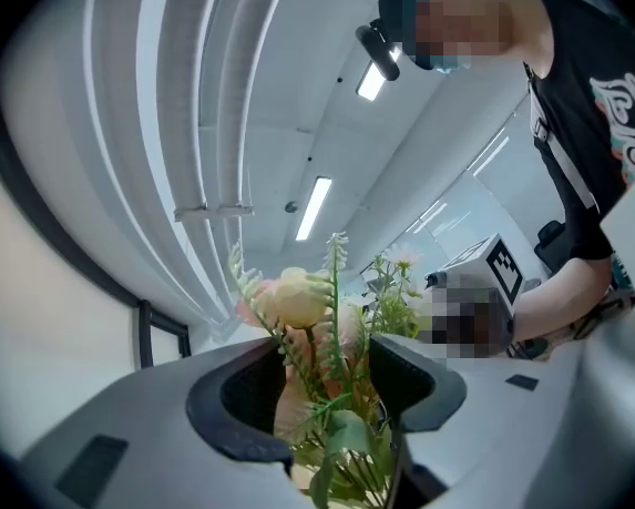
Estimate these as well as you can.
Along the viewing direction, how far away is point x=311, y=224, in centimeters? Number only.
258.3
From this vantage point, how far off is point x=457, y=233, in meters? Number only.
2.050
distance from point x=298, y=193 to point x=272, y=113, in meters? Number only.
1.275
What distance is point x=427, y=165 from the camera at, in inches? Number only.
83.9
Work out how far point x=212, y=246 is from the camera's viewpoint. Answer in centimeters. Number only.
104.9
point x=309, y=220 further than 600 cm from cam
No
